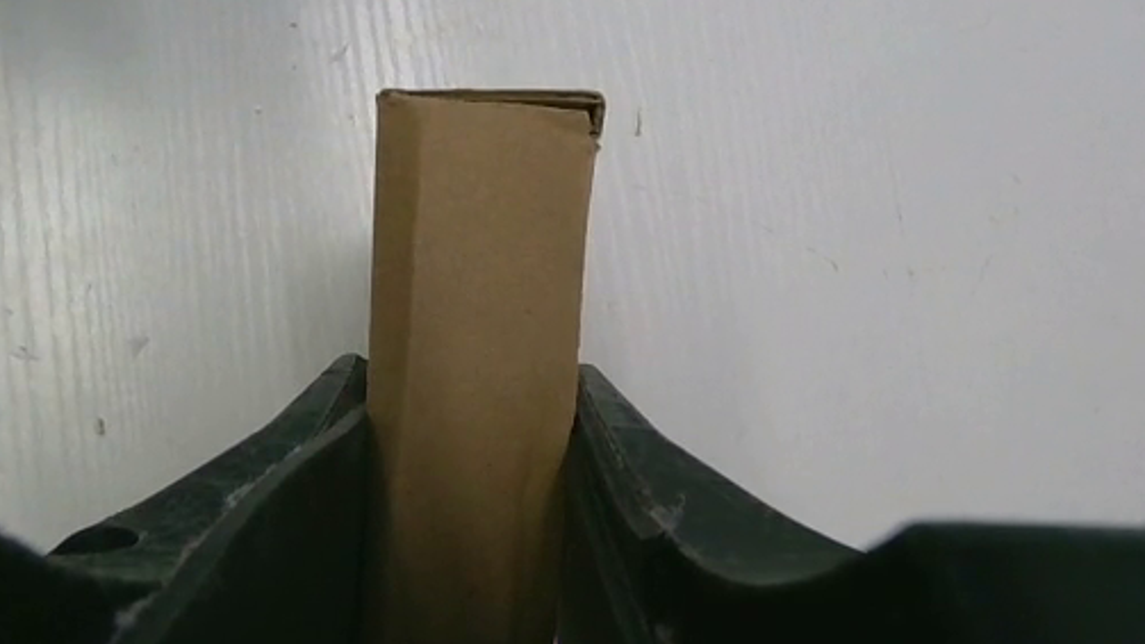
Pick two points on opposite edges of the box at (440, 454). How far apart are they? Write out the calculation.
Physical span ≈ 2.4 cm
Edge pixels: (372, 452), (563, 459)
Apparent span = √((563 − 372)² + (459 − 452)²) = 191 px
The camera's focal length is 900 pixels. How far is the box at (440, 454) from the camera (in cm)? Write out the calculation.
Distance from the camera = focal length × physical span ÷ apparent span = 900 × 2.4 ÷ 191 = 11.3 cm
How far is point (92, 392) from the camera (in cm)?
22.8
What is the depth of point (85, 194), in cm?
23.2
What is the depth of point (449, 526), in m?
0.110
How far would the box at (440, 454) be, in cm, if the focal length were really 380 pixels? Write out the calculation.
Distance from the camera = focal length × physical span ÷ apparent span = 380 × 2.4 ÷ 191 = 4.8 cm
